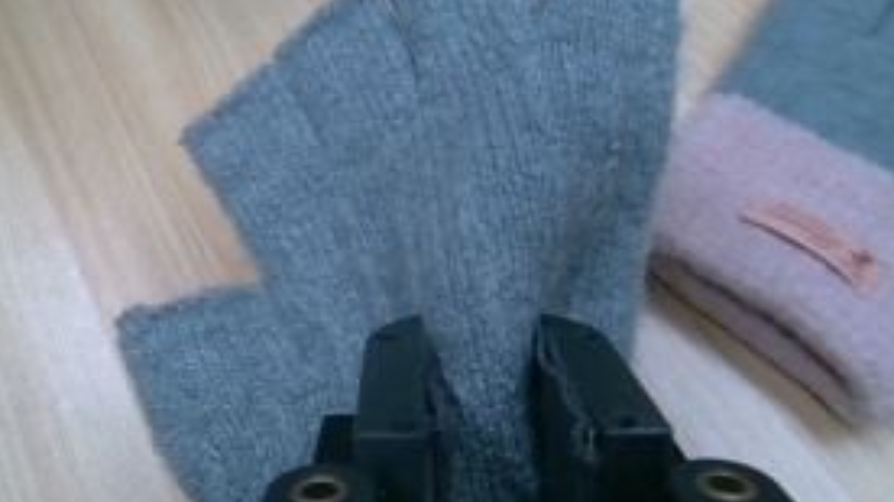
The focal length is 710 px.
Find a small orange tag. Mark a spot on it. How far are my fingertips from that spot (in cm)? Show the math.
Where the fingertips would meet: pixel (478, 367), depth ~ 11.2 cm
Small orange tag: pixel (775, 215), depth ~ 16.5 cm
Forward = object depth - fingertip depth = 16.5 - 11.2 = 5.3 cm
Right of the fingertips ~ 7.4 cm
Down from the fingertips ~ -3.3 cm
Distance = sqrt(forward**2 + right**2 + down**2) = sqrt(5.3**2 + 7.4**2 + (-3.3)**2) = 9.7 cm
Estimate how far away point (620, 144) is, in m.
0.106
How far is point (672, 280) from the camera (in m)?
0.173
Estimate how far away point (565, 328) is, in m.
0.097
